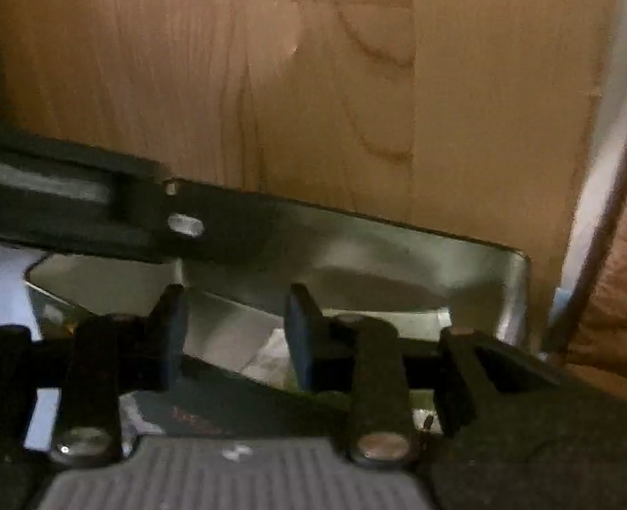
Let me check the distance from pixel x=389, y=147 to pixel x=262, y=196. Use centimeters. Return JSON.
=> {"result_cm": 7.2}
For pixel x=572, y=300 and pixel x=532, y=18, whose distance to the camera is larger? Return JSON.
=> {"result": "pixel x=572, y=300"}
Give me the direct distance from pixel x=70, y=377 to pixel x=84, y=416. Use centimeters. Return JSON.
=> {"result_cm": 1.2}
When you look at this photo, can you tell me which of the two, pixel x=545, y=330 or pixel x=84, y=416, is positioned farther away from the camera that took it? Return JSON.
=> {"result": "pixel x=545, y=330"}
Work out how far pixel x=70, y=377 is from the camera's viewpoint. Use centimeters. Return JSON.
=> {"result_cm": 7.2}
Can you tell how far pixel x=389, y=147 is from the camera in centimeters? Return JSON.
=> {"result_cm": 25.4}
